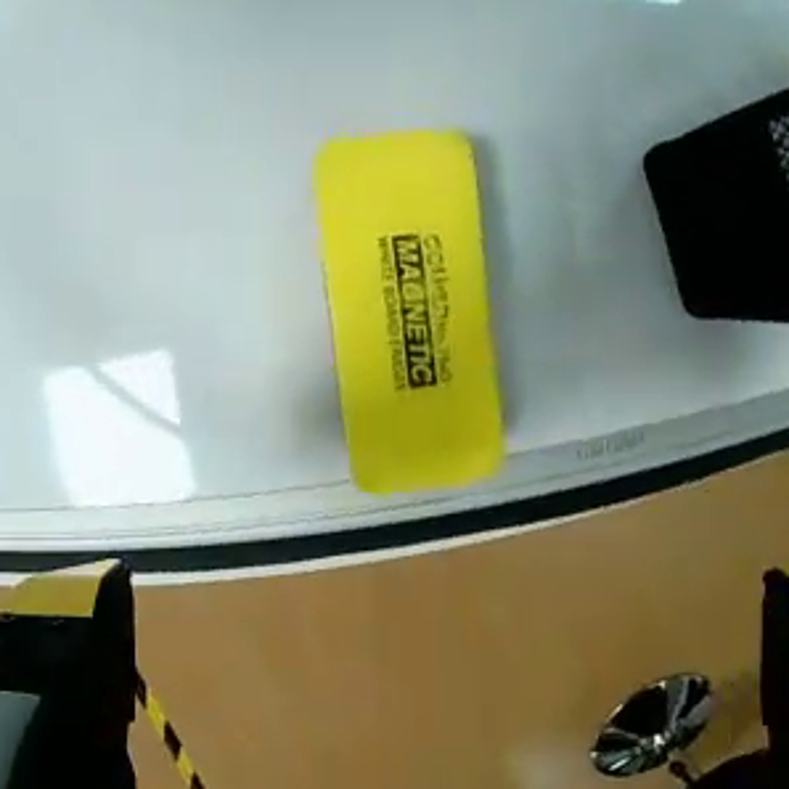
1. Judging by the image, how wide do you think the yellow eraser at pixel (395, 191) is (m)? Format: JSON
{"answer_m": 0.046}
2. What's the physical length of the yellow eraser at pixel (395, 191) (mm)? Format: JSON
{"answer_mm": 111}
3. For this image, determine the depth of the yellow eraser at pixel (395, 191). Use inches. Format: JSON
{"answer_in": 6.5}
